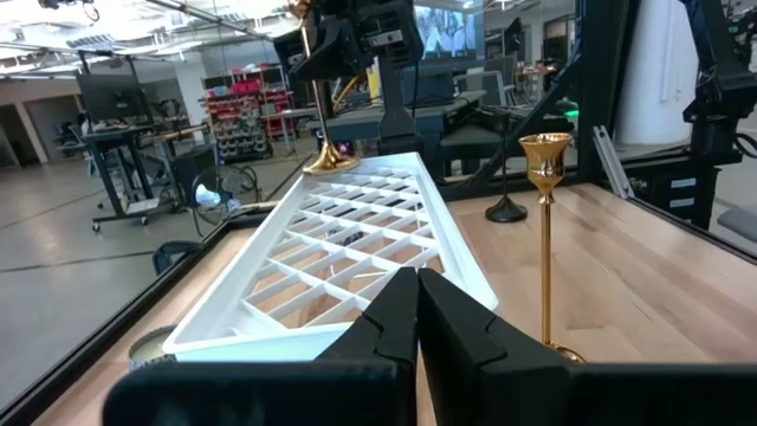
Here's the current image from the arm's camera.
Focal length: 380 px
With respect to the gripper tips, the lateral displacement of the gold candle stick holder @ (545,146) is 0.08 metres to the right.
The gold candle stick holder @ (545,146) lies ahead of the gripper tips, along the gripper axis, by 0.12 metres.
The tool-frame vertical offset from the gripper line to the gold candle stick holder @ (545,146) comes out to 0.02 metres up.
